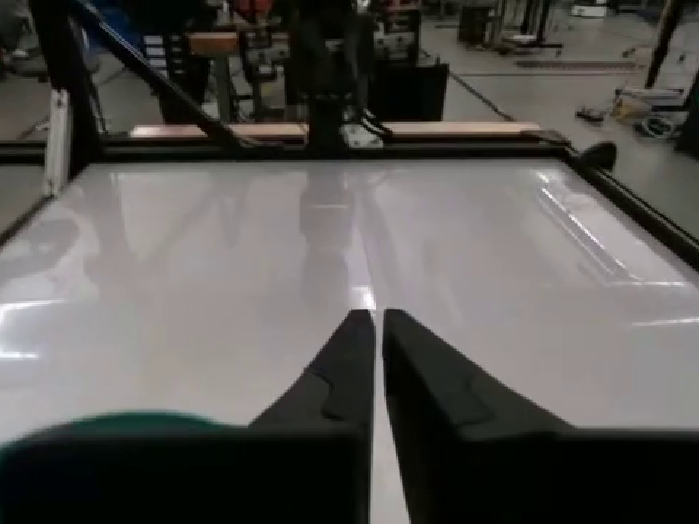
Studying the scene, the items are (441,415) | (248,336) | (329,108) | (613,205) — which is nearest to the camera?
(441,415)

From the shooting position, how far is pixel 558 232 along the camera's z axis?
55.0cm

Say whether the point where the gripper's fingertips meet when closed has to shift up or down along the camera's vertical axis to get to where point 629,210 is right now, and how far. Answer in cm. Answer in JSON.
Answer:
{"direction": "up", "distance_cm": 8.2}

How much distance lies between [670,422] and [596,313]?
11.8cm

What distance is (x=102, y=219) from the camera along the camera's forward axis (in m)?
0.568

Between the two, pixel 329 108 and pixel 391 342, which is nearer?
pixel 391 342

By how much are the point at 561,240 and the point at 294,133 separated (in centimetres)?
46.0

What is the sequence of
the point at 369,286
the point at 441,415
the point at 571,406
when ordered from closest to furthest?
the point at 441,415
the point at 571,406
the point at 369,286

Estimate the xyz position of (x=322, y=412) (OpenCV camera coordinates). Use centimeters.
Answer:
(-0.4, 2.0, 6.2)

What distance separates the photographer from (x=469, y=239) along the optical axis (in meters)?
0.535

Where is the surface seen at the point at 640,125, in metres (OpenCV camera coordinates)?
(2.160, -1.014, 3.589)

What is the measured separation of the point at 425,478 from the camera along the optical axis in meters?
0.074

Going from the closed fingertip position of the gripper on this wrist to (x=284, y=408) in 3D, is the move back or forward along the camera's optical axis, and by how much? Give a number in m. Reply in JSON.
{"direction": "back", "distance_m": 0.046}

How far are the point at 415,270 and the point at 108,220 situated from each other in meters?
0.376

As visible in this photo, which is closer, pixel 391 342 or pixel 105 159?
pixel 391 342

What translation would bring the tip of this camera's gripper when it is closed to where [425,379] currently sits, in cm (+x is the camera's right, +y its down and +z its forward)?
(0.6, -0.1, -3.6)

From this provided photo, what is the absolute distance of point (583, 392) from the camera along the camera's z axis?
1.149 feet

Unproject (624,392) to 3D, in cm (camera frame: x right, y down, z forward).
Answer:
(19.9, 9.5, 35.0)

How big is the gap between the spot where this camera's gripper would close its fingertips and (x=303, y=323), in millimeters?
305

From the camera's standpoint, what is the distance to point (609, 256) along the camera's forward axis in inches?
20.00

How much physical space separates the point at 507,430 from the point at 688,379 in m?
0.389

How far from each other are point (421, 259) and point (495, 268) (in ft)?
0.246

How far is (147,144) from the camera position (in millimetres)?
752

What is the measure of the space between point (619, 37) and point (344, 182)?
516.3 cm

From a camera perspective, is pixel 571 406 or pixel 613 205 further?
pixel 613 205

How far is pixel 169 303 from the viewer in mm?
429

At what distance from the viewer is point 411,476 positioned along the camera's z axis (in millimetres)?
82
